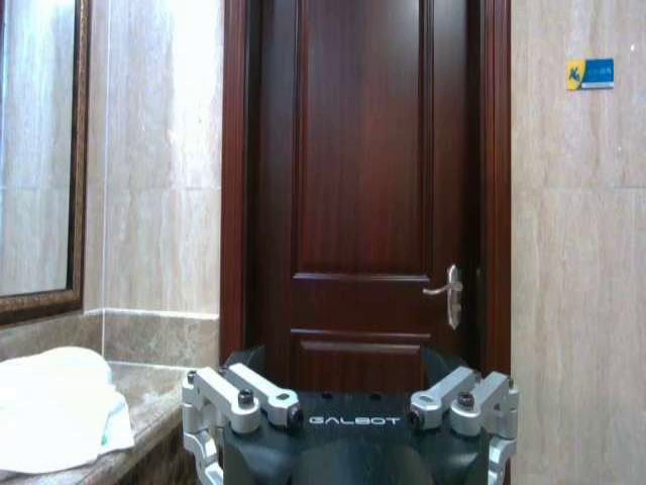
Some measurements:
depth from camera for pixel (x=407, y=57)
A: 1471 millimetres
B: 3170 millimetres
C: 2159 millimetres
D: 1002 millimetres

D

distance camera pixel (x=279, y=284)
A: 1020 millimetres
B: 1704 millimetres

A

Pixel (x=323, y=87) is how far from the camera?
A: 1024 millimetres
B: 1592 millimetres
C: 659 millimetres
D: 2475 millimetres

A

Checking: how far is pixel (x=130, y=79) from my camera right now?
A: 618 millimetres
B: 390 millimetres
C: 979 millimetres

C

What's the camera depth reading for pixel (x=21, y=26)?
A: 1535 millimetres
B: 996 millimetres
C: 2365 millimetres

B

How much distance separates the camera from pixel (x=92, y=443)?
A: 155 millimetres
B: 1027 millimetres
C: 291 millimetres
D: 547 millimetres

D

